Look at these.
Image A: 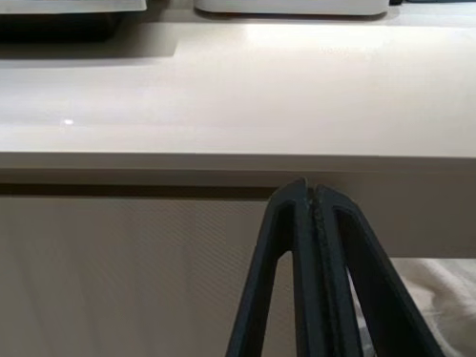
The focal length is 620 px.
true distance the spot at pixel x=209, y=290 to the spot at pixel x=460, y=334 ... 38.4 centimetres
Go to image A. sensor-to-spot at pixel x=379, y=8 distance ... 59.7 centimetres
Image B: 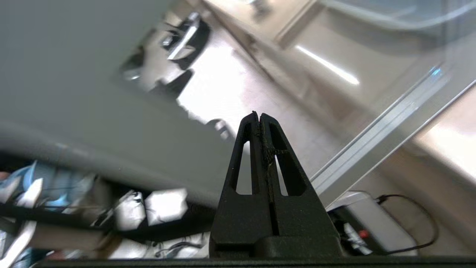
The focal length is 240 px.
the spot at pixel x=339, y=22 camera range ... 58.5 centimetres
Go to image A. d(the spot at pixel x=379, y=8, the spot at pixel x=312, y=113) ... 18.8 centimetres
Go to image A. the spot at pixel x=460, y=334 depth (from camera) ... 73.1 centimetres
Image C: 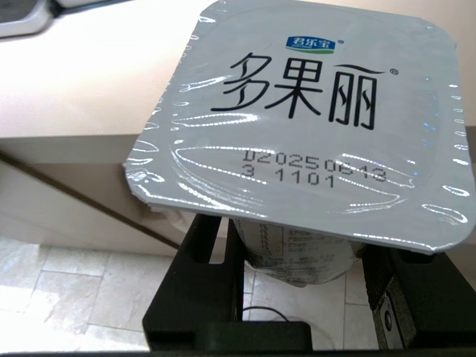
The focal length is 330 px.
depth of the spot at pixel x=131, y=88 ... 49.8 centimetres
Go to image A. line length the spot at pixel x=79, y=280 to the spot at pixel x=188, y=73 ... 18.9 centimetres
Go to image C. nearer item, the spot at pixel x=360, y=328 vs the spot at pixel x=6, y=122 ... the spot at pixel x=6, y=122
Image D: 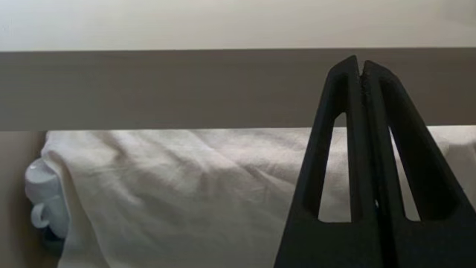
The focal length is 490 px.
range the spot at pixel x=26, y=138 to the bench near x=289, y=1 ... 52.9 centimetres
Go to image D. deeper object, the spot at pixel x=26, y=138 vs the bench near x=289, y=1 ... the spot at pixel x=26, y=138
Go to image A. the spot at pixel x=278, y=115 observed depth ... 46.5 centimetres
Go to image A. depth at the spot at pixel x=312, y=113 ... 46.7 centimetres
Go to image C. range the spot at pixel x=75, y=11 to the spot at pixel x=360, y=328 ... 112.7 centimetres
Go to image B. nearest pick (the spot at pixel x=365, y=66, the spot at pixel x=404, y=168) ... the spot at pixel x=365, y=66
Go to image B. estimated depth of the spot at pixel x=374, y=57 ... 49.2 centimetres
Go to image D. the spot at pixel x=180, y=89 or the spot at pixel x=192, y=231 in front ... the spot at pixel x=180, y=89
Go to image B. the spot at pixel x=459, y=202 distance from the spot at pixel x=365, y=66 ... 53.6 centimetres
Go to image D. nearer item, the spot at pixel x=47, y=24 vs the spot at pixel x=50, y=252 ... the spot at pixel x=47, y=24
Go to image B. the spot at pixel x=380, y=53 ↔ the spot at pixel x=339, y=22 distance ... 15.3 centimetres
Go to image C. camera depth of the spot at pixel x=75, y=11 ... 64.0 centimetres
